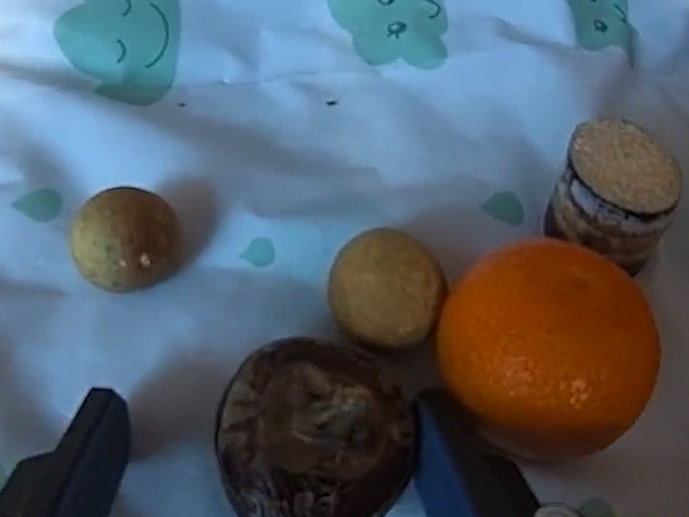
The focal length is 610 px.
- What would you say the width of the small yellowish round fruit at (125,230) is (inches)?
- 1 in.
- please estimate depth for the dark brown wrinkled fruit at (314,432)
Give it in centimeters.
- 10 cm.
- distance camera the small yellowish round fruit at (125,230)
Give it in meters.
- 0.13 m.
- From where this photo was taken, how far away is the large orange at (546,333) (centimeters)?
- 10 cm.
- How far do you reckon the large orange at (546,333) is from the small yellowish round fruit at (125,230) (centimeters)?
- 9 cm.
